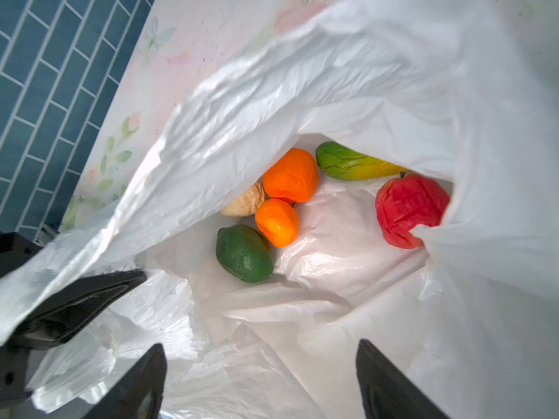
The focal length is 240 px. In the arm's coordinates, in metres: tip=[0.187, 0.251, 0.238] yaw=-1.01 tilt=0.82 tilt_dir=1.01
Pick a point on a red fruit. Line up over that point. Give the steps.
Red fruit: pixel (406, 208)
Spot straight below the gripper: (331, 305)
Gap right in the image ≈ 0.086 m
Gap up in the image ≈ 0.089 m
Image right, in the arm's axes = (cos(yaw), sin(yaw)) = (cos(-1.01), sin(-1.01)) = (0.532, -0.847)
Image up, in the arm's axes = (-sin(yaw), cos(yaw)) = (0.847, 0.532)
Move = gap right × image right + gap up × image up = 0.086 × (0.532, -0.847) + 0.089 × (0.847, 0.532) = (0.121, -0.025) m
New position = tip + move = (0.187, 0.251) + (0.121, -0.025) = (0.308, 0.226) m
Distance to move = √(0.121² + (-0.025)²) = 0.124 m
Lined up before the move (within 0.02 m)? 0.124 ≥ 0.02, so no
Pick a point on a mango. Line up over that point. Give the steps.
Mango: pixel (351, 165)
Spot straight below the gripper: (331, 305)
Gap right in the image ≈ 0.042 m
Gap up in the image ≈ 0.152 m
Image right, in the arm's axes = (cos(yaw), sin(yaw)) = (cos(-1.01), sin(-1.01)) = (0.532, -0.847)
Image up, in the arm's axes = (-sin(yaw), cos(yaw)) = (0.847, 0.532)
Move = gap right × image right + gap up × image up = 0.042 × (0.532, -0.847) + 0.152 × (0.847, 0.532) = (0.151, 0.045) m
New position = tip + move = (0.187, 0.251) + (0.151, 0.045) = (0.338, 0.296) m
Distance to move = √(0.151² + 0.045²) = 0.158 m
Lined up before the move (within 0.02 m)? 0.158 ≥ 0.02, so no
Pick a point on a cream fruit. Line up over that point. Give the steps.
Cream fruit: pixel (245, 205)
Spot straight below the gripper: (331, 305)
Gap right in the image ≈ -0.094 m
Gap up in the image ≈ 0.119 m
Image right, in the arm's axes = (cos(yaw), sin(yaw)) = (cos(-1.01), sin(-1.01)) = (0.532, -0.847)
Image up, in the arm's axes = (-sin(yaw), cos(yaw)) = (0.847, 0.532)
Move = gap right × image right + gap up × image up = -0.094 × (0.532, -0.847) + 0.119 × (0.847, 0.532) = (0.051, 0.143) m
New position = tip + move = (0.187, 0.251) + (0.051, 0.143) = (0.238, 0.394) m
Distance to move = √(0.051² + 0.143²) = 0.152 m
Lined up before the move (within 0.02 m)? 0.152 ≥ 0.02, so no
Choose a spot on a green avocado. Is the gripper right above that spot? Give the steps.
Green avocado: pixel (243, 254)
Spot straight below the gripper: (331, 305)
Gap right in the image ≈ -0.093 m
Gap up in the image ≈ 0.057 m
Image right, in the arm's axes = (cos(yaw), sin(yaw)) = (cos(-1.01), sin(-1.01)) = (0.532, -0.847)
Image up, in the arm's axes = (-sin(yaw), cos(yaw)) = (0.847, 0.532)
Move = gap right × image right + gap up × image up = -0.093 × (0.532, -0.847) + 0.057 × (0.847, 0.532) = (-0.001, 0.109) m
New position = tip + move = (0.187, 0.251) + (-0.001, 0.109) = (0.186, 0.360) m
Distance to move = √((-0.001)² + 0.109²) = 0.109 m
Lined up (within 0.02 m)? 0.109 ≥ 0.02, so no
